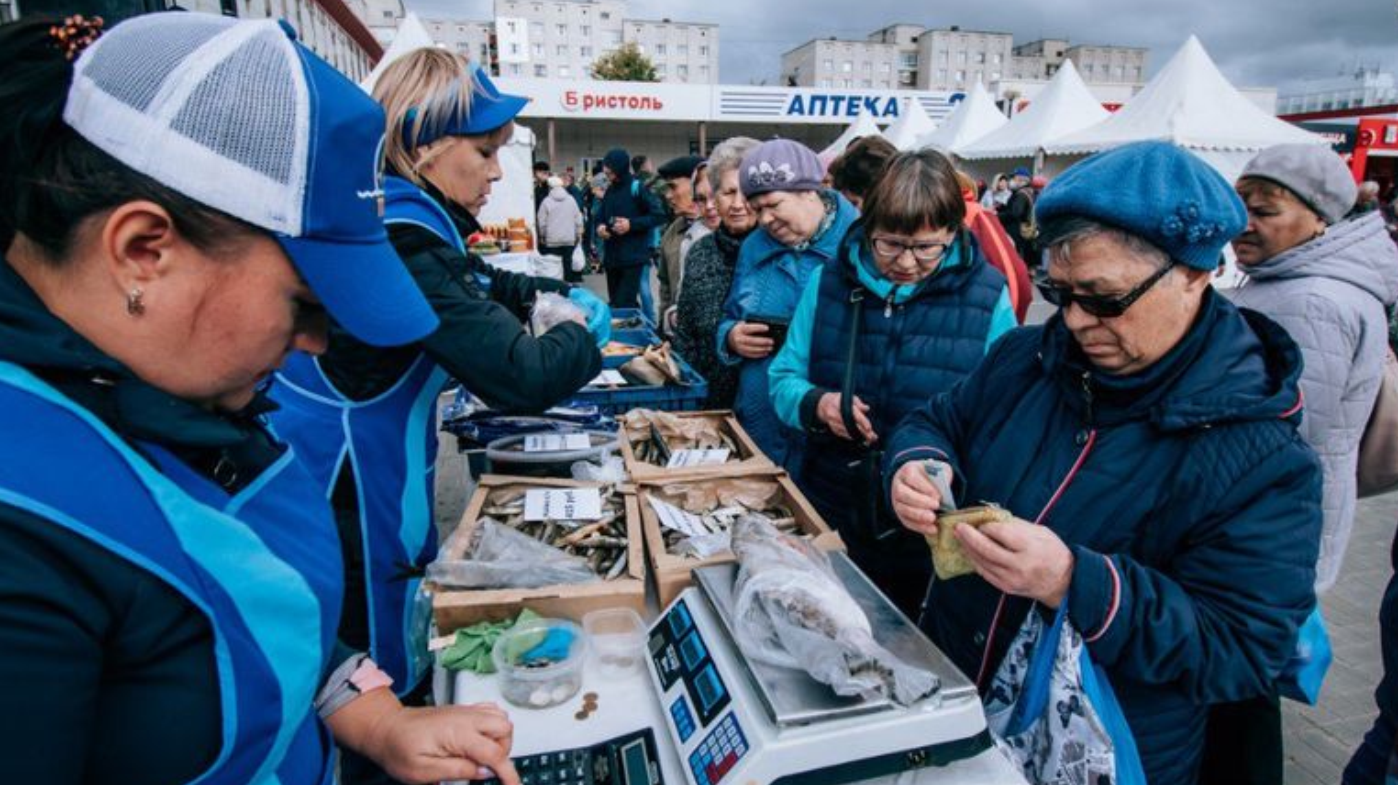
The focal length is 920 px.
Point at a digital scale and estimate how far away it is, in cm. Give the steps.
Pixel: (791, 707)
Endpoints: (659, 696), (986, 725)
Apparent size = √((986 − 659)² + (725 − 696)²) = 328 px
Actual size ≈ 31.8 cm
Distance from the camera = focal length × actual size / apparent size = 920 × 31.8 / 328 = 89.2 cm
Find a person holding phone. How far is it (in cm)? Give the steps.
Pixel: (775, 277)
Endpoints: (760, 450), (793, 142)
Apparent size = √((793 − 760)² + (450 − 142)²) = 310 px
Actual size ≈ 69.5 cm
Distance from the camera = focal length × actual size / apparent size = 920 × 69.5 / 310 = 206.3 cm
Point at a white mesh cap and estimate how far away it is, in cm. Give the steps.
Pixel: (255, 147)
Endpoints: (109, 30), (435, 320)
Apparent size = √((435 − 109)² + (320 − 30)²) = 436 px
Actual size ≈ 30.7 cm
Distance from the camera = focal length × actual size / apparent size = 920 × 30.7 / 436 = 64.8 cm
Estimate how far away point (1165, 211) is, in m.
0.974
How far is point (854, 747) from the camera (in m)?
0.869
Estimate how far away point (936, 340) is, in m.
1.586
